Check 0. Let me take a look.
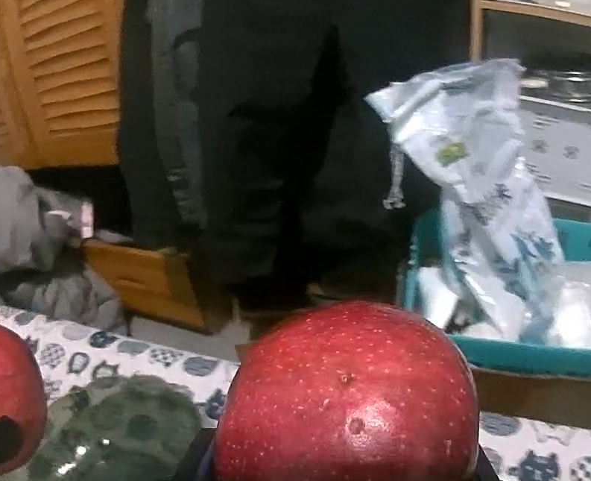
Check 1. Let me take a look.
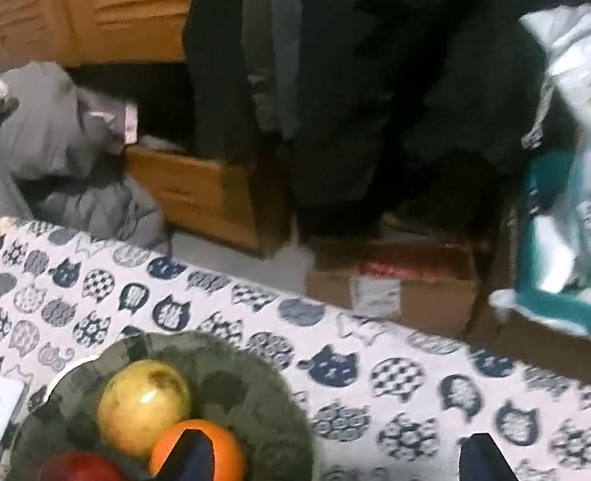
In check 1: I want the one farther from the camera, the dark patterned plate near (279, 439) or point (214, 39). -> Point (214, 39).
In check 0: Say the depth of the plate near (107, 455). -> Approximately 16.0 in.
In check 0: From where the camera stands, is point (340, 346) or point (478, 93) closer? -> Point (340, 346).
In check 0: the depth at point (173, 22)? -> Approximately 22.2 in.
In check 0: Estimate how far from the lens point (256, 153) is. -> Approximately 23.4 in.
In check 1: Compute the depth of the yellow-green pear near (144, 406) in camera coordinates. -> Approximately 11.3 in.
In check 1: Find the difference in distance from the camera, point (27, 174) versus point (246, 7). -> Approximately 9.0 in.
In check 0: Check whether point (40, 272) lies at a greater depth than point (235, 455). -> Yes.
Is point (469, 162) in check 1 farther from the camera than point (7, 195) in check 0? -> No.
